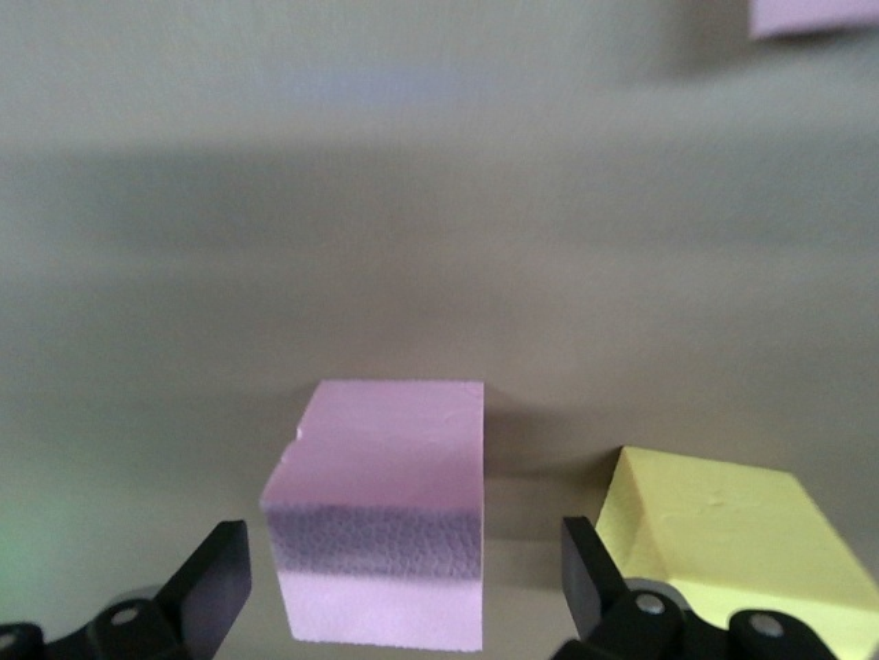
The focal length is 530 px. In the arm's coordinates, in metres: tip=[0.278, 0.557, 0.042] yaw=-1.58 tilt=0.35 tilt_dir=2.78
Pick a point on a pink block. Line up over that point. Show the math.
Pink block: at (381, 513)
Where the gripper would land: (407, 525)
Offset right in the image ≈ -0.002 m
Offset up in the image ≈ 0.023 m
Image right, in the arm's axes = (cos(yaw), sin(yaw)) = (cos(-1.58), sin(-1.58)) = (-0.009, -1.000)
Image up, in the arm's axes = (-sin(yaw), cos(yaw)) = (1.000, -0.009)
Move = offset right * image right + offset up * image up = -0.002 * (-0.009, -1.000) + 0.023 * (1.000, -0.009) = (0.023, 0.002) m
Goal = tip + move = (0.278, 0.557) + (0.023, 0.002) = (0.301, 0.559) m
Distance to move = sqrt(0.023^2 + 0.002^2) = 0.023 m
Lined up before moving (within 0.02 m)? 0.023 >= 0.02, so no
